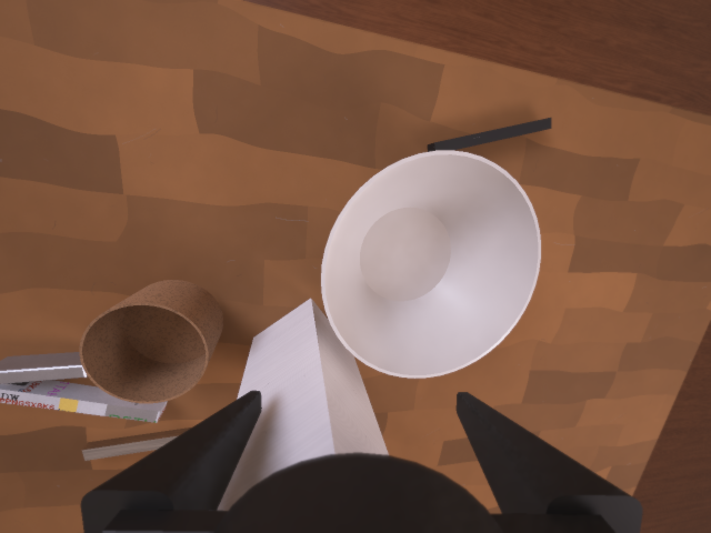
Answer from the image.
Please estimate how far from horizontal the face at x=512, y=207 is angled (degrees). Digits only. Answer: 68
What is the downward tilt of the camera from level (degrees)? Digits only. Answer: 71
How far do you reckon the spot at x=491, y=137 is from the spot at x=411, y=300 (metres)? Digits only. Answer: 0.140
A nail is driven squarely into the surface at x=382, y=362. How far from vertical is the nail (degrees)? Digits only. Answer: 71
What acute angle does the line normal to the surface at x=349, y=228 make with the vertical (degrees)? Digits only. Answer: 58
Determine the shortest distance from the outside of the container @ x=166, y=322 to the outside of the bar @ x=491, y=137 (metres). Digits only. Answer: 0.195
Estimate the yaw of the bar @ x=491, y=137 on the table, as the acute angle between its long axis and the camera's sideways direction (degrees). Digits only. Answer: 12
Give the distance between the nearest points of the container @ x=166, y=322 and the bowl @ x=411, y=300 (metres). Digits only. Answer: 0.076
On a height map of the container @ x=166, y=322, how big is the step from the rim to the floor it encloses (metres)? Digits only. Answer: 0.039
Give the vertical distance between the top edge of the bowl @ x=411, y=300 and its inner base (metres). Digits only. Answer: 0.055
